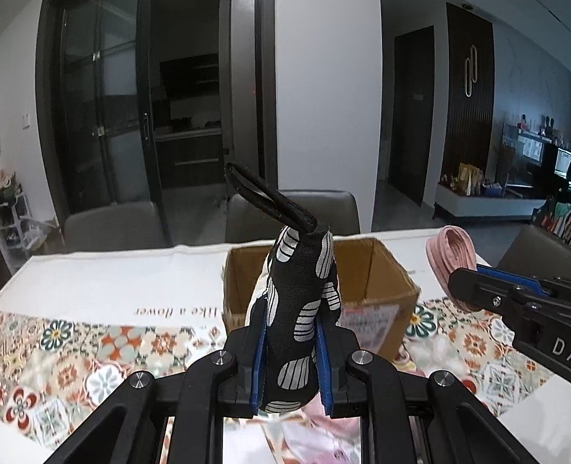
- farther from camera: the black pot holder at pixel (x=301, y=313) than point (x=458, y=93)? Answer yes or no.
- No.
- Judging by depth only, is point (x=213, y=39) nearer to the viewer than point (x=154, y=238)? Answer yes or no.
- No.
- Quick one: depth of point (x=371, y=238)? Measure in centimeters. Answer in a sentence.
- That's 41.5 centimetres.
- What's the distance to point (x=298, y=66) from the camera position? Measure in centimeters. Tell me briefly.
- 120.2 centimetres, roughly.
